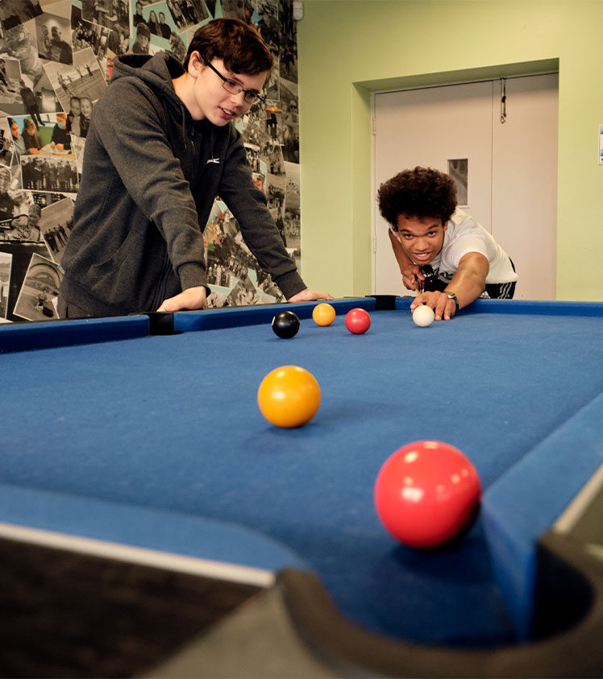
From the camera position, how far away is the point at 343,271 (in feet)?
18.1

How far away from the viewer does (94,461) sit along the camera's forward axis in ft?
2.53

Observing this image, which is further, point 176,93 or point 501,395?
point 176,93

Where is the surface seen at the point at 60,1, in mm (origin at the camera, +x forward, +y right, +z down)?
(3531, -1288, -1812)

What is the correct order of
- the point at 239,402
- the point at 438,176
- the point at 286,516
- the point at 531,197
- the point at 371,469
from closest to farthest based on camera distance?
the point at 286,516
the point at 371,469
the point at 239,402
the point at 438,176
the point at 531,197

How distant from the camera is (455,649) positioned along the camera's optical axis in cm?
34

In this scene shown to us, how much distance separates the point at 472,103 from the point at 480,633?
5.29m

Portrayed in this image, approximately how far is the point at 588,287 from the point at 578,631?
479 centimetres

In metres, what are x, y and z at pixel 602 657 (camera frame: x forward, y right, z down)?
(0.32, 0.14, 0.15)

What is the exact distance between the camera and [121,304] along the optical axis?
2531 millimetres

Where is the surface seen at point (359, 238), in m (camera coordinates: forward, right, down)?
(5.55, 0.49, -0.86)

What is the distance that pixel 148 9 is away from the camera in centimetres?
413

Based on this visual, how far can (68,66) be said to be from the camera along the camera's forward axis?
3.60 m

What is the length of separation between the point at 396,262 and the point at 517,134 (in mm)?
1371

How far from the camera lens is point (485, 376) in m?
1.30

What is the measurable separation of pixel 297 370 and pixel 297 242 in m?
4.75

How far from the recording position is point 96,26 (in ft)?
12.4

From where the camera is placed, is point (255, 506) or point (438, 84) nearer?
point (255, 506)

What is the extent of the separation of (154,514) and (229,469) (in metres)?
0.25

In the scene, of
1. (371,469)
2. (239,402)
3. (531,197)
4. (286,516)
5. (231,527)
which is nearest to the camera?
(231,527)

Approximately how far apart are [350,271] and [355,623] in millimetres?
5143

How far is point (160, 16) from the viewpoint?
4234mm
